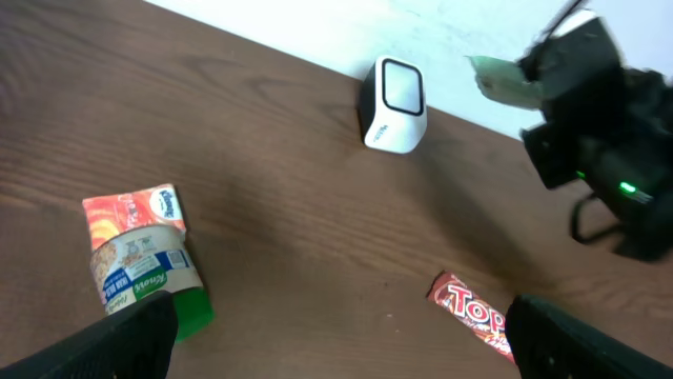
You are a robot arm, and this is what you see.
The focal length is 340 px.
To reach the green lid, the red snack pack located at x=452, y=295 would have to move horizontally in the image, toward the left.
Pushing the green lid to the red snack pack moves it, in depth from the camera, farther
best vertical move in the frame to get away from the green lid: up
